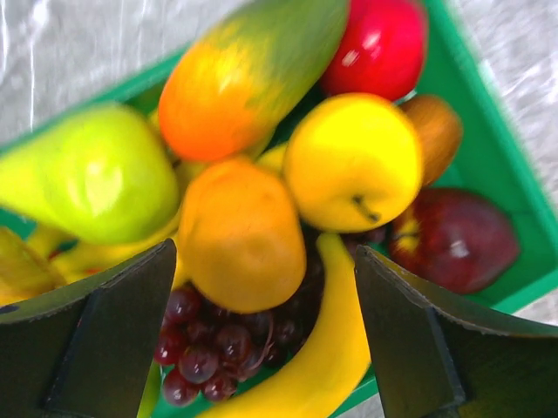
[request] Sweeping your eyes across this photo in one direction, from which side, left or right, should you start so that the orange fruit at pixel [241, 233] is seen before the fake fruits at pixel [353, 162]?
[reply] left
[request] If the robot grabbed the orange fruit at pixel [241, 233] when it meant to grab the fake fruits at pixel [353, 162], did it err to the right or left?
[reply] left
